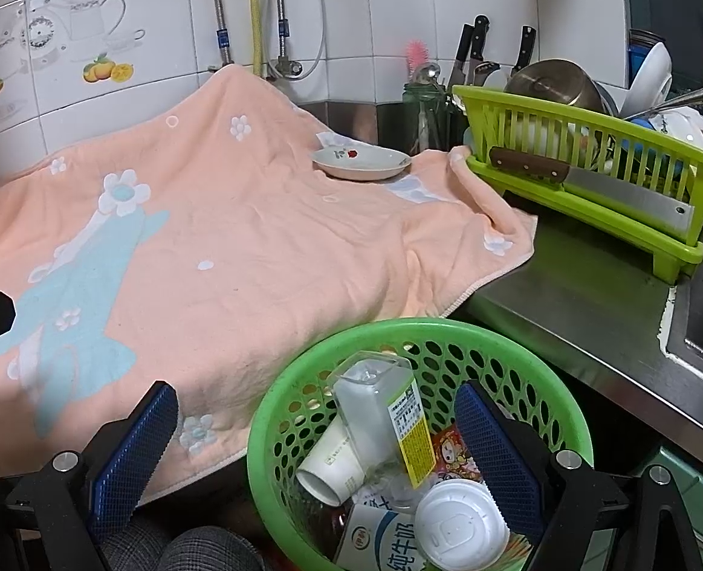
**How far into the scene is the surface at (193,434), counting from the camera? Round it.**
Roughly 28 cm

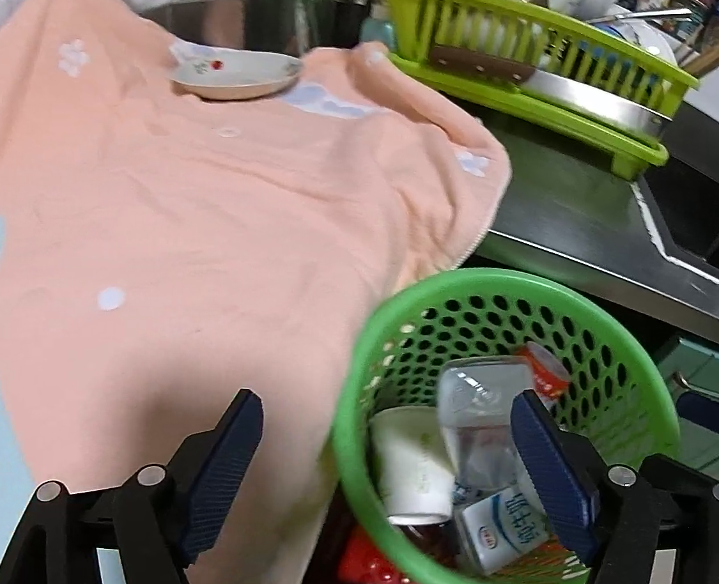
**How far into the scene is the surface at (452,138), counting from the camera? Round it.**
Roughly 40 cm

